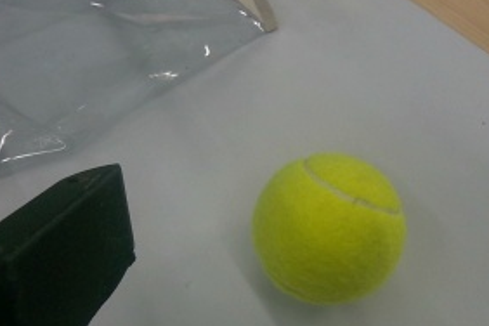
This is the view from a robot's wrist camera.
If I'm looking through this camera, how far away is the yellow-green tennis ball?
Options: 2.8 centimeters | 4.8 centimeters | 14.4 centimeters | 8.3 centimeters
14.4 centimeters
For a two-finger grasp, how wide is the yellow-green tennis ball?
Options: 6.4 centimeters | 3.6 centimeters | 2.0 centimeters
6.4 centimeters
